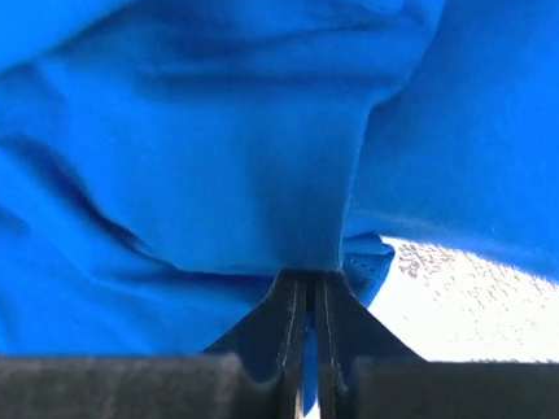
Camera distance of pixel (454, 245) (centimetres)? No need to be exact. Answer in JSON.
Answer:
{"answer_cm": 13}
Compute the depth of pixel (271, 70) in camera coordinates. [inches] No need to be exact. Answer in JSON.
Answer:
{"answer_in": 4}
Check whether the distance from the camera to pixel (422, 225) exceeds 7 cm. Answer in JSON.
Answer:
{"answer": true}
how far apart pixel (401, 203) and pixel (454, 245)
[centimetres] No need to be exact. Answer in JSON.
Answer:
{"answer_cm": 2}
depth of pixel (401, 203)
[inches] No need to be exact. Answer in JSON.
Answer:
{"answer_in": 5}
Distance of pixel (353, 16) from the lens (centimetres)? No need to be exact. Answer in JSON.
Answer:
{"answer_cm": 11}
